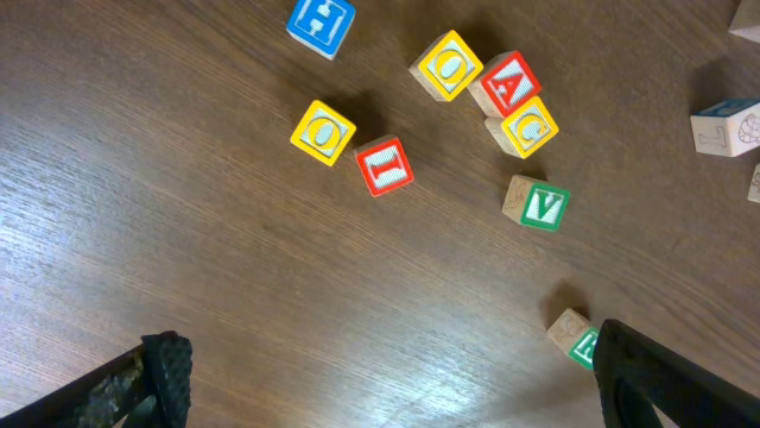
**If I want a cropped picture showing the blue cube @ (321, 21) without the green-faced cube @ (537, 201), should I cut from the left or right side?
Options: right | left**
right

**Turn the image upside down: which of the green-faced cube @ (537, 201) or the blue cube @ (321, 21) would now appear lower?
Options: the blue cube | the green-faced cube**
the blue cube

